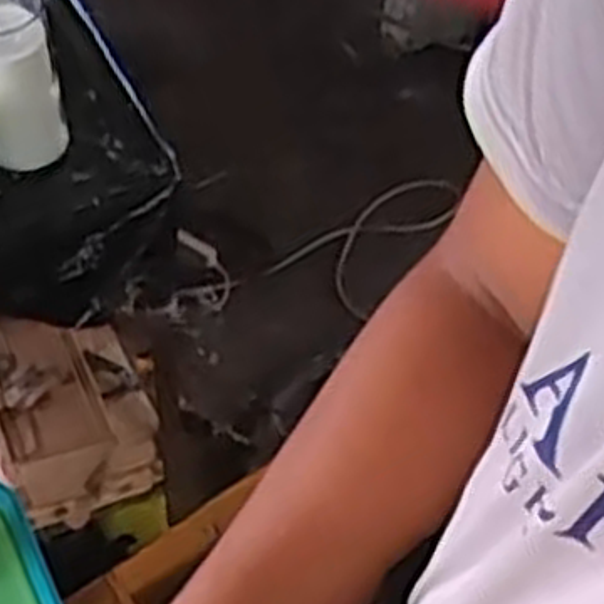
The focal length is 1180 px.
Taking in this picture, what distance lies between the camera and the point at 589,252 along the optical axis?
1.104ft

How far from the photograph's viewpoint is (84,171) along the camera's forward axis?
37.43 inches

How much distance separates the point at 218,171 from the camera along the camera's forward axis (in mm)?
1991

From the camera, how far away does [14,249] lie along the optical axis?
90.9cm

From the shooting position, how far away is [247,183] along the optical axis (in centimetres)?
199.2

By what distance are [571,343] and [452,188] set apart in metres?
1.68

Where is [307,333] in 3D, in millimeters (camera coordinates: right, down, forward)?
(8, 47, 1775)

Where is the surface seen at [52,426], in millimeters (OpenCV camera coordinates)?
(-255, 127, 1192)

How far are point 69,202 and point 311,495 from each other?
0.52 meters

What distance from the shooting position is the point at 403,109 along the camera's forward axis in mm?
2172

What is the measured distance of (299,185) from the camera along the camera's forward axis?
2012mm

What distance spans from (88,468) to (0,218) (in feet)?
1.15

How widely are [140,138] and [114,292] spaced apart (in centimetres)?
12.9

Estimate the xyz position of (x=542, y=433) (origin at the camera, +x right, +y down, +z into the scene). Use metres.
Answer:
(0.071, 0.040, 0.360)

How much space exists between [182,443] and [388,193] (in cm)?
60.8

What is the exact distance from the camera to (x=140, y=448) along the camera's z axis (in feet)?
4.01

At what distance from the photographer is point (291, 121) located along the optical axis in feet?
6.92

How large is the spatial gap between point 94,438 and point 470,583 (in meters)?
0.84
